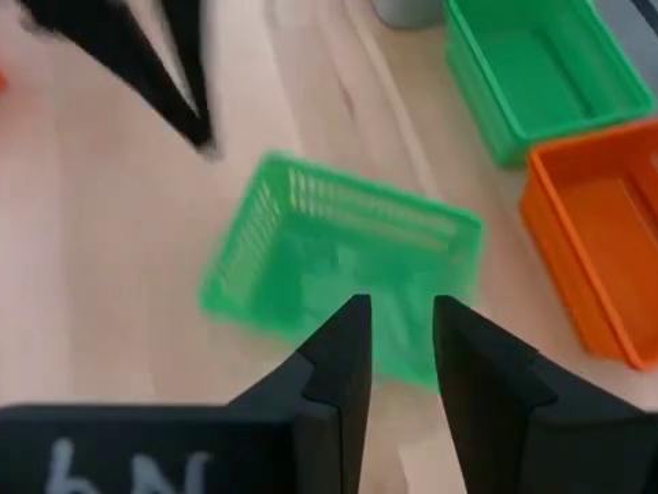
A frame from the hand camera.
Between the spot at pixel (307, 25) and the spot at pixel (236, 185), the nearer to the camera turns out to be the spot at pixel (236, 185).
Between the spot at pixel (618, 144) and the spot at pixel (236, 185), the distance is 11.4 in.
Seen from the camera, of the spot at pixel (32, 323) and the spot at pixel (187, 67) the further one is the spot at pixel (32, 323).
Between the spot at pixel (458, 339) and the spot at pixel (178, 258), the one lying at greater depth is the spot at pixel (178, 258).
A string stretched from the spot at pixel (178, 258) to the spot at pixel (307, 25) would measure 9.8 in.
